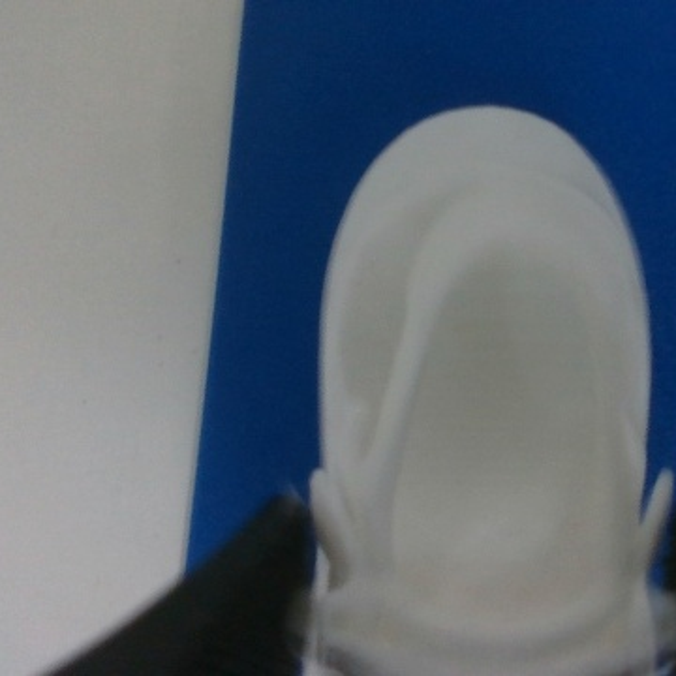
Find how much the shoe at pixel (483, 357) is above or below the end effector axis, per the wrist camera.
up 19 millimeters

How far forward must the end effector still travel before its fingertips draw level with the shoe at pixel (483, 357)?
29 millimeters

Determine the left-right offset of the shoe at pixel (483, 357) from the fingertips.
right 1 millimeter

